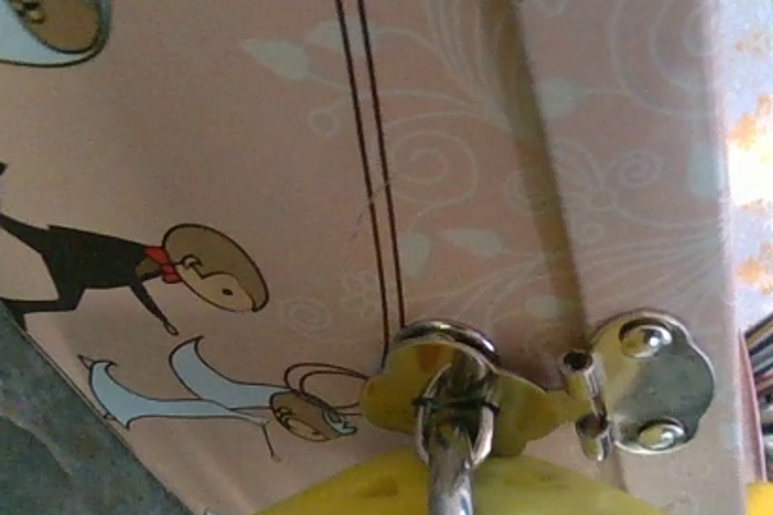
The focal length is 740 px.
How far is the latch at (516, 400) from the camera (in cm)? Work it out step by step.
Physical size ≈ 3.0 cm
Edges: (418, 451), (674, 319)
Apparent size = sqrt((674 - 418)^2 + (451 - 319)^2) = 288 px
Depth = focal length * physical size / apparent size = 740 * 3.0 / 288 = 7.7 cm
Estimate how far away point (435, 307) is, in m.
0.078
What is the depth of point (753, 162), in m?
0.556
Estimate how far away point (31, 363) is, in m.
0.094
